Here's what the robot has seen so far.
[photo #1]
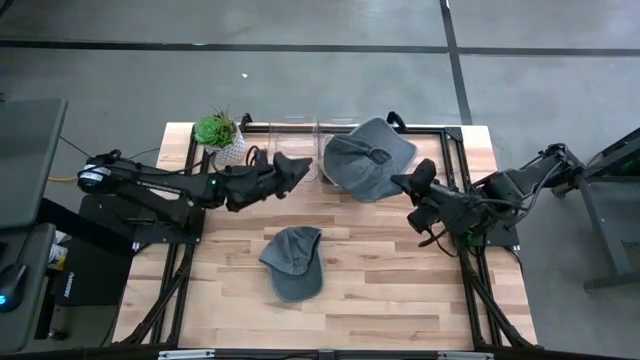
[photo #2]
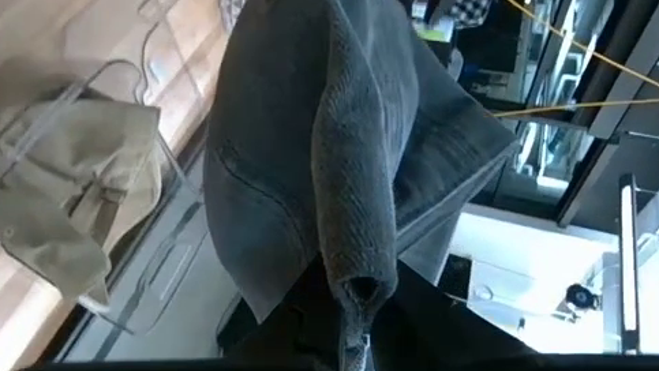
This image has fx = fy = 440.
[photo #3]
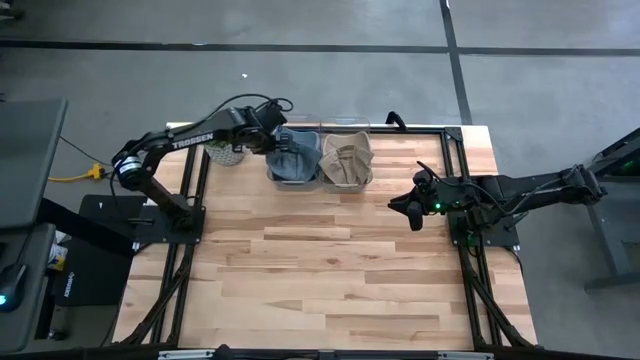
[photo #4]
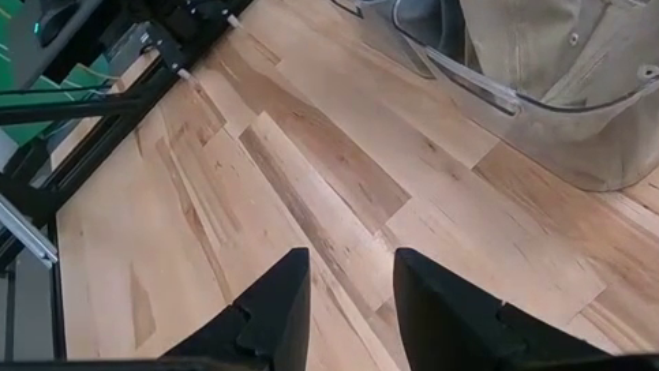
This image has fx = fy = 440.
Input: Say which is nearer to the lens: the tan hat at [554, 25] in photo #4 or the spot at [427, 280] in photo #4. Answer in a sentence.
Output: The spot at [427, 280] in photo #4 is closer to the camera.
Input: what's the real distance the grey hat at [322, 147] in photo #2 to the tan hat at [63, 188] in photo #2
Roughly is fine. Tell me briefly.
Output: ~39 cm
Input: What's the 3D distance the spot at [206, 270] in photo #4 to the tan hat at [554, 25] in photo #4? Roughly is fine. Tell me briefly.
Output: Straight line: 36 cm.
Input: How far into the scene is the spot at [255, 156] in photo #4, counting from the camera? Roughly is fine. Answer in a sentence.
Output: The camera is 48 cm from the spot at [255, 156] in photo #4.
